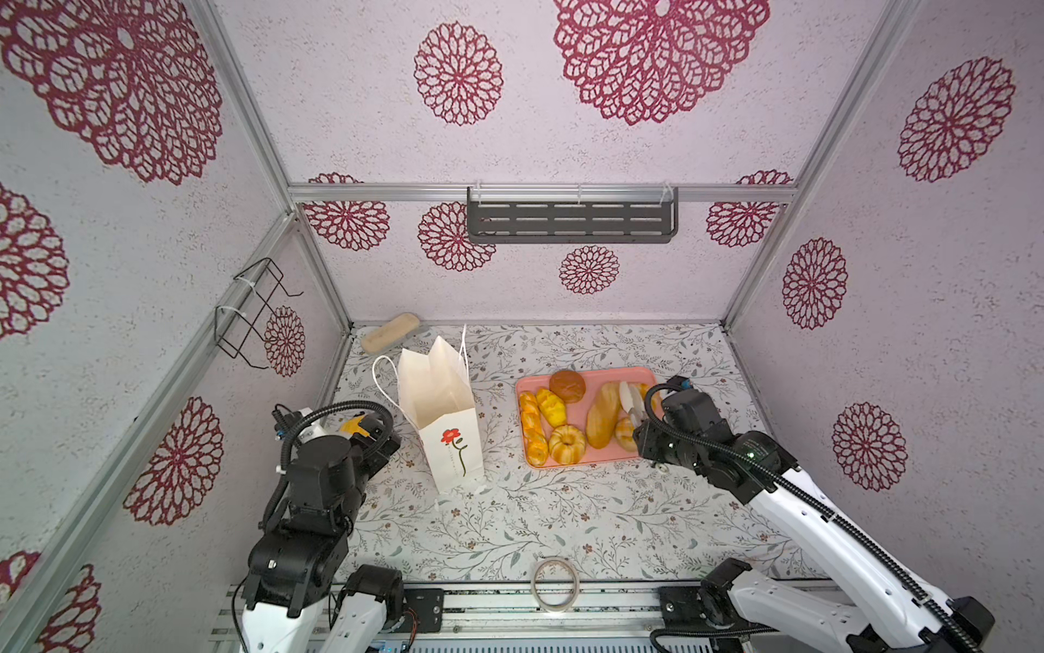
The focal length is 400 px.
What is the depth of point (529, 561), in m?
0.814
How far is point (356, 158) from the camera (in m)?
0.903
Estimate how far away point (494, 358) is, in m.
1.164
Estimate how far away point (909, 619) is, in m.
0.389
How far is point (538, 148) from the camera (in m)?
0.887
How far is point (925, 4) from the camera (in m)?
0.676
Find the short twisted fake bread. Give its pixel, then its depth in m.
(553, 407), 1.006 m
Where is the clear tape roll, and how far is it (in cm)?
(575, 574), 78.0 cm
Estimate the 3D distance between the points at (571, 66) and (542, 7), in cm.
10.3
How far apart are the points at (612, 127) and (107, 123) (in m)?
0.833
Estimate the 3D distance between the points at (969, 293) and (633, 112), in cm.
64.5
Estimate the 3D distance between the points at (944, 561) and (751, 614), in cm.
34.0
